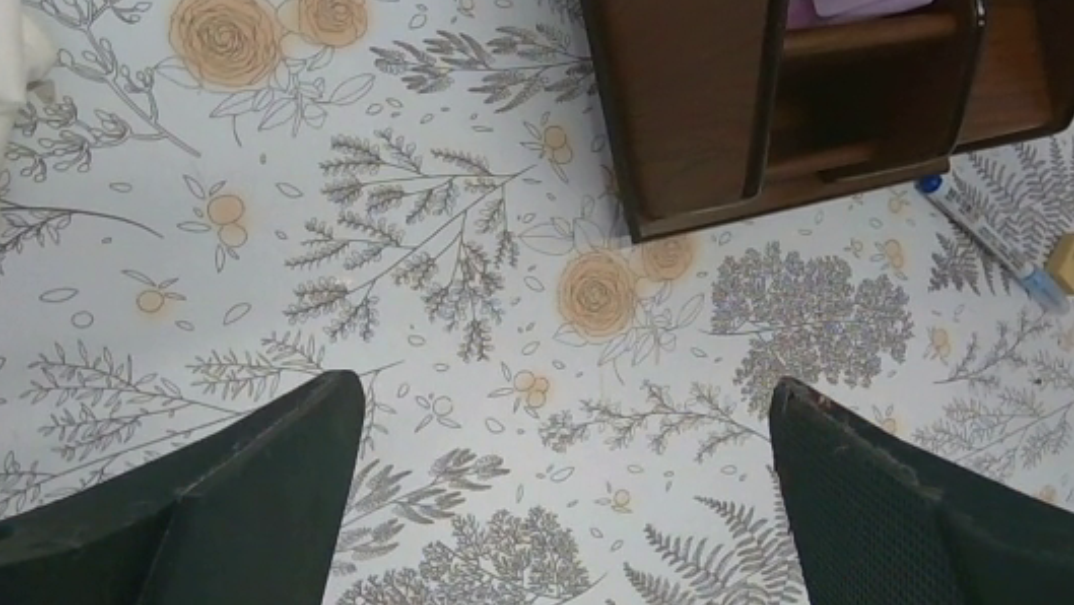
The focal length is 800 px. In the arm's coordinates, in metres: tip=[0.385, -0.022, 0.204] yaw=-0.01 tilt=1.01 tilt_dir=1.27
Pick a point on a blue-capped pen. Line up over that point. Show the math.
Blue-capped pen: pixel (991, 238)
Spot straight below the gripper: (372, 368)
Gap right in the image ~ 0.340 m
Gap up in the image ~ 0.072 m
Image right, in the arm's axes = (cos(yaw), sin(yaw)) = (cos(-0.01), sin(-0.01)) = (1.000, -0.010)
Image up, in the arm's axes = (-sin(yaw), cos(yaw)) = (0.010, 1.000)
Move = gap right * image right + gap up * image up = 0.340 * (1.000, -0.010) + 0.072 * (0.010, 1.000) = (0.341, 0.069) m
Target = tip + move = (0.385, -0.022) + (0.341, 0.069) = (0.726, 0.047) m
Length of the move = sqrt(0.341**2 + 0.069**2) = 0.348 m
Already lined up (within 0.02 m)? 0.348 >= 0.02, so no
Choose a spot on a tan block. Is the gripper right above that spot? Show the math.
Tan block: pixel (1072, 262)
Spot straight below the gripper: (372, 368)
Gap right in the image ~ 0.409 m
Gap up in the image ~ 0.062 m
Image right, in the arm's axes = (cos(yaw), sin(yaw)) = (cos(-0.01), sin(-0.01)) = (1.000, -0.010)
Image up, in the arm's axes = (-sin(yaw), cos(yaw)) = (0.010, 1.000)
Move = gap right * image right + gap up * image up = 0.409 * (1.000, -0.010) + 0.062 * (0.010, 1.000) = (0.410, 0.058) m
Target = tip + move = (0.385, -0.022) + (0.410, 0.058) = (0.795, 0.036) m
Length of the move = sqrt(0.410**2 + 0.058**2) = 0.414 m
Lined up (within 0.02 m)? 0.414 >= 0.02, so no
